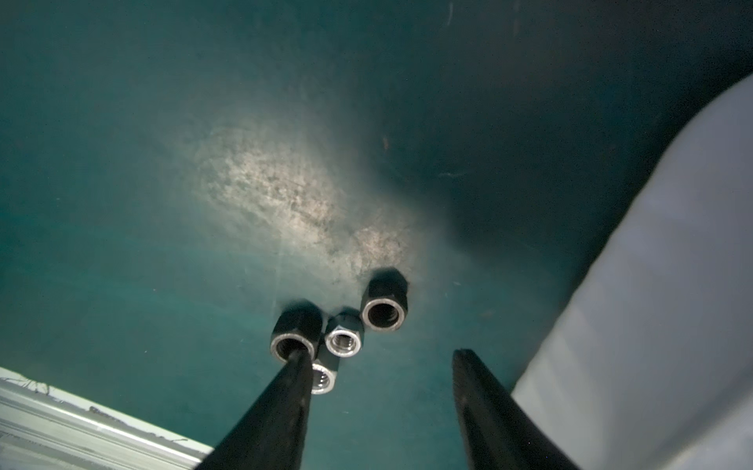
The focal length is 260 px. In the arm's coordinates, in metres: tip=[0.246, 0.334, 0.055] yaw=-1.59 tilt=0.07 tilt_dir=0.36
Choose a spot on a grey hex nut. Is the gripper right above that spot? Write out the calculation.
Grey hex nut: at (385, 296)
Going straight down, the gripper lands at: (378, 311)
Error right in the picture ≈ 0.004 m
Error up in the picture ≈ 0.009 m
Picture right, in the arm's axes = (cos(yaw), sin(yaw)) = (cos(-1.59), sin(-1.59)) = (-0.019, -1.000)
Picture up, in the arm's axes = (-sin(yaw), cos(yaw)) = (1.000, -0.019)
Move = error right × picture right + error up × picture up = 0.004 × (-0.019, -1.000) + 0.009 × (1.000, -0.019) = (0.009, -0.004) m
Target = tip + move = (0.246, 0.334) + (0.009, -0.004) = (0.255, 0.330) m
Length of the move = √(0.009² + (-0.004)²) = 0.010 m
Lined up (within 0.02 m)? 0.010 < 0.02, so yes
